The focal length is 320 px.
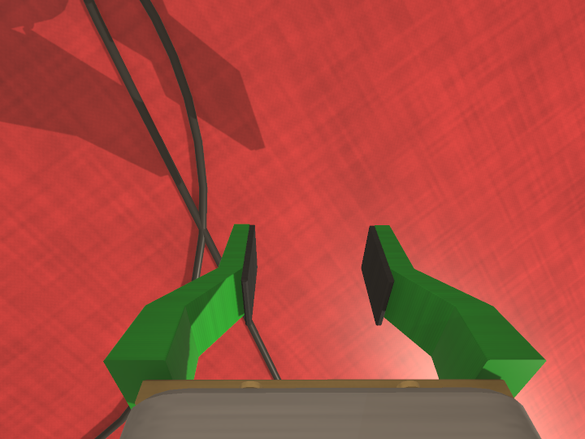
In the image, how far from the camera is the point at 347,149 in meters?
0.157

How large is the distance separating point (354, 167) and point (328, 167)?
0.013m

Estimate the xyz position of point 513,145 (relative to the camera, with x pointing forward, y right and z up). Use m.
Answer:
(0.175, 0.120, 0.040)

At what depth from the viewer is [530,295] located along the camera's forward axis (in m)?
0.203

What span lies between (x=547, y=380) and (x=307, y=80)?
0.256 m

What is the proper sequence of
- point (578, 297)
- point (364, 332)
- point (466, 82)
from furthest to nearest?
point (578, 297), point (364, 332), point (466, 82)

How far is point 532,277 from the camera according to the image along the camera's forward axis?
0.200 m

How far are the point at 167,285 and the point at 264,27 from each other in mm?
124

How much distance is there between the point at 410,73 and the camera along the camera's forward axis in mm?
154

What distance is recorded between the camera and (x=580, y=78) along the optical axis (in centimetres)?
17.3

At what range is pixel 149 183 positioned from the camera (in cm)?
14.2

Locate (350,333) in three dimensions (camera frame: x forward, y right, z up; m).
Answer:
(0.182, 0.033, -0.064)

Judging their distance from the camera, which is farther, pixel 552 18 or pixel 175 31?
pixel 552 18

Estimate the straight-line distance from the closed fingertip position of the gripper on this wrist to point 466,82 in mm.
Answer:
118

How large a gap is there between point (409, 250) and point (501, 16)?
0.123 meters

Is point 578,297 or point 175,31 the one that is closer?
point 175,31

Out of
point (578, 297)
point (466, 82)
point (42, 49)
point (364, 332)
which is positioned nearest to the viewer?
point (42, 49)

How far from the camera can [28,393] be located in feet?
0.504

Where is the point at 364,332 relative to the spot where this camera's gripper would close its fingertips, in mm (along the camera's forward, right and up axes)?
(59, 34, -53)

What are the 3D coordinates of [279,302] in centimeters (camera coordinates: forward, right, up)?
(16.9, -0.7, -4.3)

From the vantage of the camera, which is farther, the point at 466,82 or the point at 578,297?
the point at 578,297

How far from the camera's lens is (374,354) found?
18.9cm

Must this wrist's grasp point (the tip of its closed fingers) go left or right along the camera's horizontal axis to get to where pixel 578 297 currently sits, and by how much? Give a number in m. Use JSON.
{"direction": "right", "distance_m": 0.180}

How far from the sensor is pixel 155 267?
152mm

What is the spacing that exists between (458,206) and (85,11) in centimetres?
19.2

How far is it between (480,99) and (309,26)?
0.309 ft

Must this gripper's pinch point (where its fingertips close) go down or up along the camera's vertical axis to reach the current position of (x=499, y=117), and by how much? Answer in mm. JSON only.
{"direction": "up", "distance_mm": 64}
